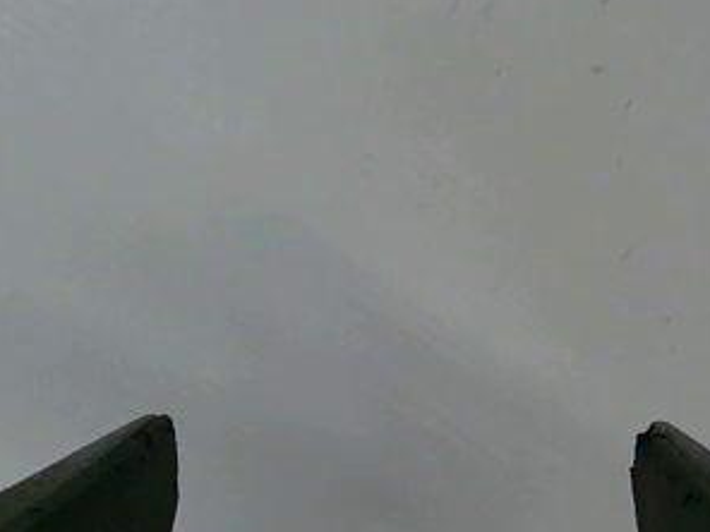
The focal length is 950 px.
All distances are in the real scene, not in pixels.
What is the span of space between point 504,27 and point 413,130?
0.051 meters

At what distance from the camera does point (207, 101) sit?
0.313 m

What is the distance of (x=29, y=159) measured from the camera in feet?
0.980

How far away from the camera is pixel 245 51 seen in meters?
0.315

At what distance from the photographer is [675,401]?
0.396 meters

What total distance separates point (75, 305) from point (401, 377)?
0.118 m

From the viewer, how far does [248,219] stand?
324 millimetres

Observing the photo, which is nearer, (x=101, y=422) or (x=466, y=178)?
(x=101, y=422)

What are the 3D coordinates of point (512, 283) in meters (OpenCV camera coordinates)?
(0.061, 0.007, 0.361)

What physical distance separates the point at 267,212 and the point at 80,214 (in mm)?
60

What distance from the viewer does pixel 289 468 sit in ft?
1.126

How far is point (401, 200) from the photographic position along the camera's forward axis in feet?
1.118

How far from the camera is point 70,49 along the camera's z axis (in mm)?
298

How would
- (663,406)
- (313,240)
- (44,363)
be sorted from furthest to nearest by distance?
1. (663,406)
2. (313,240)
3. (44,363)

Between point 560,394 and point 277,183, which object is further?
point 560,394

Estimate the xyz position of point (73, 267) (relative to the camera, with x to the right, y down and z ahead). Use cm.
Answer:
(-8.9, 0.1, 30.8)

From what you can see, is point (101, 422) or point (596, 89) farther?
point (596, 89)

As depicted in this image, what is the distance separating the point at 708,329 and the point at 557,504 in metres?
0.100

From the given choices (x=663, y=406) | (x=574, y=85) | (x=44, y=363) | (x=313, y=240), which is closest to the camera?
(x=44, y=363)

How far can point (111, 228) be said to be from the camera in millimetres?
310

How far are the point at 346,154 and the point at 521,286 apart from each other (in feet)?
0.288

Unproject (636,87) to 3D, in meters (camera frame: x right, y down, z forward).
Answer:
(0.111, -0.070, 0.365)

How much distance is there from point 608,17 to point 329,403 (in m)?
0.179
